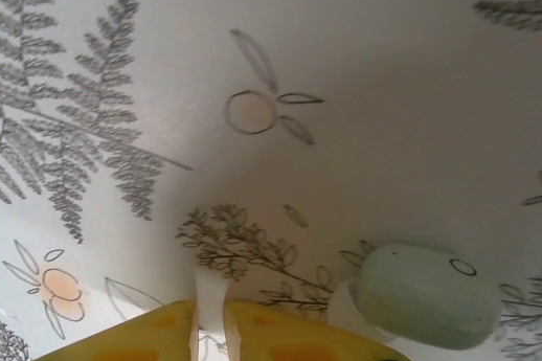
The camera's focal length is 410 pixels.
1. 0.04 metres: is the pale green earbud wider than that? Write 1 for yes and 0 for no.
0
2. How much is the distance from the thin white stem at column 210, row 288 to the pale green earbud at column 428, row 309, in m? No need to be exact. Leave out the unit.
0.04
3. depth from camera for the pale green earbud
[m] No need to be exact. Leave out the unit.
0.07
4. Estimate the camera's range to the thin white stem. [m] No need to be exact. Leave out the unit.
0.09
